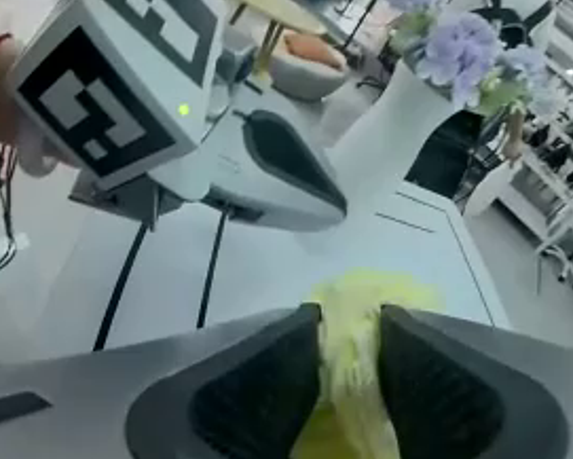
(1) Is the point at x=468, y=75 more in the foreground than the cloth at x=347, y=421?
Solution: no
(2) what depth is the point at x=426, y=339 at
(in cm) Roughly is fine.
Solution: 8 cm
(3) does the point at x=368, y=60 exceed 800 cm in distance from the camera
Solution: no
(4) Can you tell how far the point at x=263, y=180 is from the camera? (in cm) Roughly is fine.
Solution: 17 cm
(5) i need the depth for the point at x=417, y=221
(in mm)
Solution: 546 mm
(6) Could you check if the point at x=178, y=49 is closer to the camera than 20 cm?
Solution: yes
